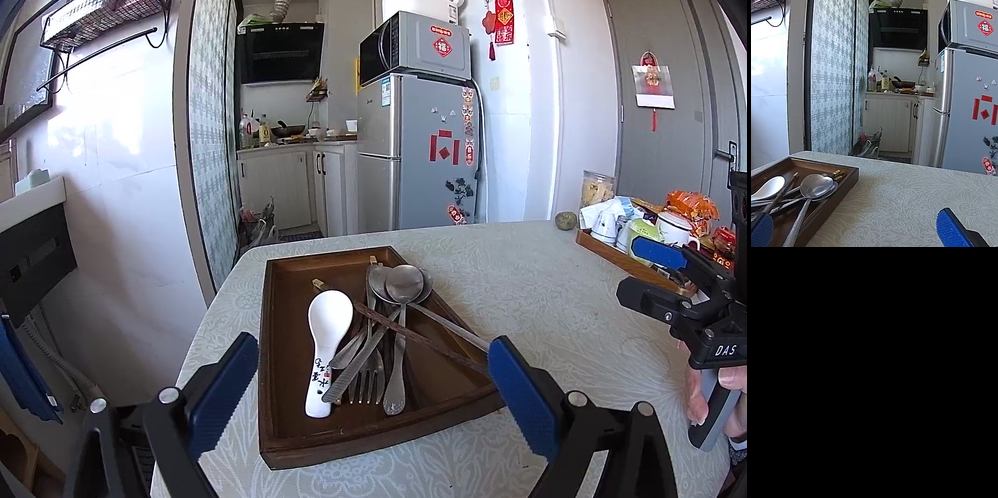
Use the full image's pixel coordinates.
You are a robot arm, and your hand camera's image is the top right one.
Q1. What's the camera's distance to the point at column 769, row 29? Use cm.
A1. 74.7

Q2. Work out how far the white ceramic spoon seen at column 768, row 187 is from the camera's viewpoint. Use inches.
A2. 11.9

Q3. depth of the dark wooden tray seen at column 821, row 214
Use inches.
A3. 10.1

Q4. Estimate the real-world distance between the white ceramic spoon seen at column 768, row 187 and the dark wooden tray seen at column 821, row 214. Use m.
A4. 0.120

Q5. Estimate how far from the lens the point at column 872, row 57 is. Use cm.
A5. 270.3

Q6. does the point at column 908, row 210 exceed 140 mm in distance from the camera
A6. Yes

